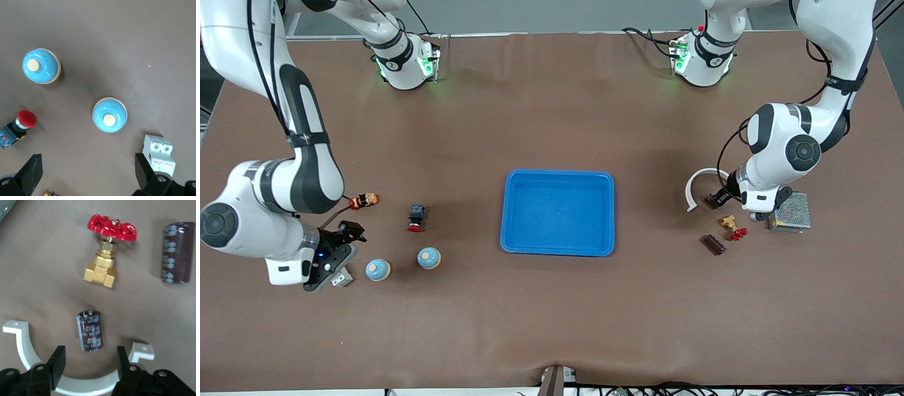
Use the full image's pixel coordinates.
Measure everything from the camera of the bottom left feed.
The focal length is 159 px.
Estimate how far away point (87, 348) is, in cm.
19.9
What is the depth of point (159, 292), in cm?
20.2
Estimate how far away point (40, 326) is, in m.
0.23
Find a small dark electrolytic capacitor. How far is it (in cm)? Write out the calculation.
Position in the image: (90, 331)
Opposite edges: (88, 311), (91, 352)
Size in the image = sqrt((91 - 88)^2 + (352 - 311)^2) = 41 px
Real size: about 5.3 cm
Depth = focal length * real size / size in the image = 159 * 5.3 / 41 = 20.6 cm
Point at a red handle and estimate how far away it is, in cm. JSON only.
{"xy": [113, 229], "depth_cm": 14.7}
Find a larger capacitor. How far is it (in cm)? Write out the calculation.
Position in the image: (178, 252)
Opposite edges: (175, 283), (180, 222)
Size in the image = sqrt((180 - 175)^2 + (283 - 222)^2) = 61 px
Real size: about 6.2 cm
Depth = focal length * real size / size in the image = 159 * 6.2 / 61 = 16.2 cm
